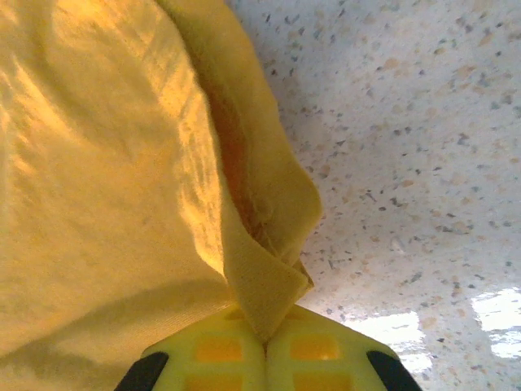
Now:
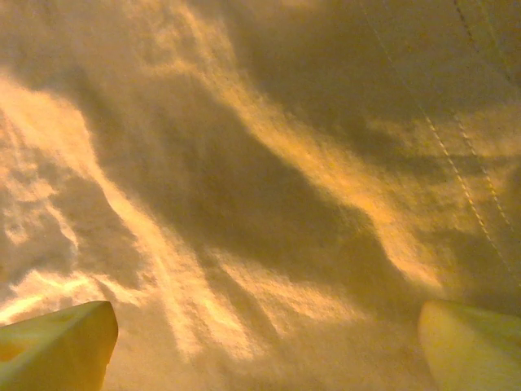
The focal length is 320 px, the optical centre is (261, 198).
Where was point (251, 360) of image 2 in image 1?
out of view
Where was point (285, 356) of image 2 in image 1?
out of view
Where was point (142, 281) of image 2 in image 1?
out of view
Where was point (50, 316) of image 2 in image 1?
on the gripper
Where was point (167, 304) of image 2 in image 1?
out of view
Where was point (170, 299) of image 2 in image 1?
out of view
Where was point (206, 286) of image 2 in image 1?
out of view
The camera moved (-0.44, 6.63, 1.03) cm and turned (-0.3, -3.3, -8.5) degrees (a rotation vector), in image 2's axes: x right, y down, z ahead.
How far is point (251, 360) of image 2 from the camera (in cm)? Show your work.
Same point in image 1: out of view, so can't triangulate
Depth by eye ≈ 13.4 cm
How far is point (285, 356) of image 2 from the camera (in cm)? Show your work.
Same point in image 1: out of view, so can't triangulate
Depth by eye ≈ 12.7 cm
